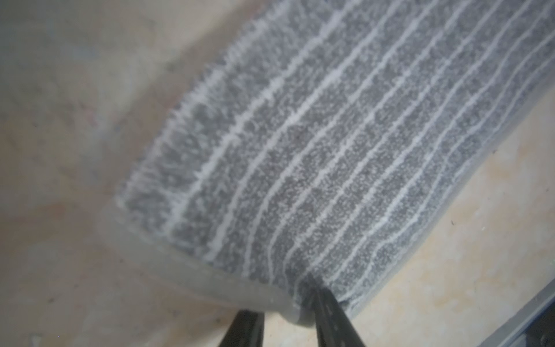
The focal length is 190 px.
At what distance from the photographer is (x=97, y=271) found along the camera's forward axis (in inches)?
2.73

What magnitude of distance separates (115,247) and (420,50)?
0.133 metres

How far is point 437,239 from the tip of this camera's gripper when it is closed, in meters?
0.106

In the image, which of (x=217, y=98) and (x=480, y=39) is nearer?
(x=217, y=98)

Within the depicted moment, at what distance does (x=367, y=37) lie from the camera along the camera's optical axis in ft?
0.222

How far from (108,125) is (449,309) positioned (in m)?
0.231

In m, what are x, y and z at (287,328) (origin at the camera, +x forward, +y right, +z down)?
(0.101, 0.004, 0.074)

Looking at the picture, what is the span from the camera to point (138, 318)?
77 mm

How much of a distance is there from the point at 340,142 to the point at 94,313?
10.9 centimetres

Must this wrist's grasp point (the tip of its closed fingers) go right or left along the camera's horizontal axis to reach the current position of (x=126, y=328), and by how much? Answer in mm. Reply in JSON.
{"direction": "left", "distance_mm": 61}

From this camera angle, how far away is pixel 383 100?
7.4cm

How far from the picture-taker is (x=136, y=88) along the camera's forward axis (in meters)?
0.061

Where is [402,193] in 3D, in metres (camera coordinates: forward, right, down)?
(0.090, 0.057, 0.007)

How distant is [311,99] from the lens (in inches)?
2.61

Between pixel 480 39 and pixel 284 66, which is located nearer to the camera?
pixel 284 66

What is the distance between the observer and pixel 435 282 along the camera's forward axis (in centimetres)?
13.4

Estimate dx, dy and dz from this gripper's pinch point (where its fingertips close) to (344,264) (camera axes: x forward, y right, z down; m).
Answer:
(0.001, 0.031, -0.010)

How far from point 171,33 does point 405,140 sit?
0.093 meters

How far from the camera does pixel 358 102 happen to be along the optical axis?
71 mm

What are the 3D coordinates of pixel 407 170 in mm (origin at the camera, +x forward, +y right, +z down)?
(86, 57, -3)

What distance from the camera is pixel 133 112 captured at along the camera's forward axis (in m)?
0.063

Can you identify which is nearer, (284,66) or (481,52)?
(284,66)

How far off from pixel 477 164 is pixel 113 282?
18.9cm

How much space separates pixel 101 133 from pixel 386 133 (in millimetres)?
100

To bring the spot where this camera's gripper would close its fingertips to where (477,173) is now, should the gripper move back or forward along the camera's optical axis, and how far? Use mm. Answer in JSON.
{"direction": "forward", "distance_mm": 24}
